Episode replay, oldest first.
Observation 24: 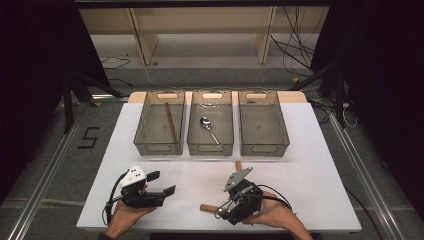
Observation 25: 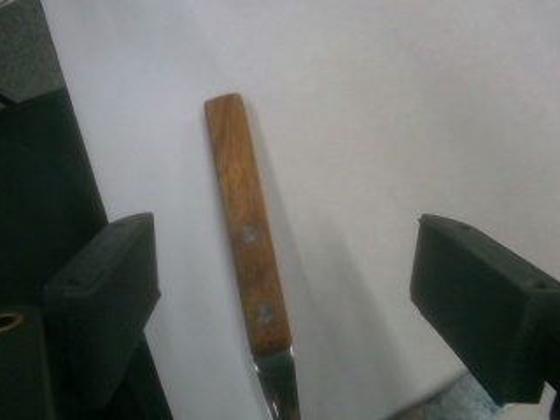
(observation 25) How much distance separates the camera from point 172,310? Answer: about 0.138 m
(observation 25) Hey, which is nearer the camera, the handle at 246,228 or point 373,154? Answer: the handle at 246,228
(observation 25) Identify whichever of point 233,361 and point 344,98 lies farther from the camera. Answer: point 344,98
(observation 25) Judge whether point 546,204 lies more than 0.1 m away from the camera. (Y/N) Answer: Y
